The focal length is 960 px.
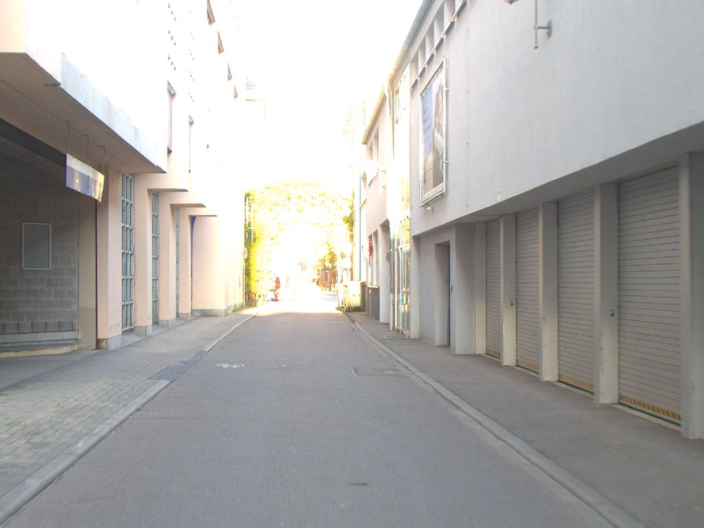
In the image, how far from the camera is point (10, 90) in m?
11.6

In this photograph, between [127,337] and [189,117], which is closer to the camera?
[127,337]

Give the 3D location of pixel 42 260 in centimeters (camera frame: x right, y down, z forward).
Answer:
(-608, -6, 1864)

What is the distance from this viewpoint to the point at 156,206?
28.1m

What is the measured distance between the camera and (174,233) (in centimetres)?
2946

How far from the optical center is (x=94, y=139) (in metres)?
15.8

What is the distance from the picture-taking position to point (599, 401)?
1179cm

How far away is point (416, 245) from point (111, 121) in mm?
12502

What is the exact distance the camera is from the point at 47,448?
8353mm

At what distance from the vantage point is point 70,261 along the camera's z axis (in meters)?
19.1

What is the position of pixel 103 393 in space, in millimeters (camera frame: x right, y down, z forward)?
(-3214, 1597, 12261)

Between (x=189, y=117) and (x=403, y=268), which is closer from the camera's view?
(x=189, y=117)

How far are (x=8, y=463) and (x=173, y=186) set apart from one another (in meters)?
17.3

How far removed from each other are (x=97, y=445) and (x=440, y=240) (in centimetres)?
1424

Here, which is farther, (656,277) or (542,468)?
(656,277)

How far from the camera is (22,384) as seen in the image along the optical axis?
12.8 metres

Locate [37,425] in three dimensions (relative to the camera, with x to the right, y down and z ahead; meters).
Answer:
(-3.14, 1.53, 9.42)

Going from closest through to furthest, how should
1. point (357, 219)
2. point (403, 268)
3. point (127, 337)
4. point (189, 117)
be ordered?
point (127, 337)
point (189, 117)
point (403, 268)
point (357, 219)

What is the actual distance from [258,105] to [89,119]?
55.9 m

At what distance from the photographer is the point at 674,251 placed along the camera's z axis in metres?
10.3

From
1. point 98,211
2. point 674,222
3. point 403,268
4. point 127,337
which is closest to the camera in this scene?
point 674,222

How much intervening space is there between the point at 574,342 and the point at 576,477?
21.6ft

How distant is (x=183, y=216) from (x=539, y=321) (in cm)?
2050
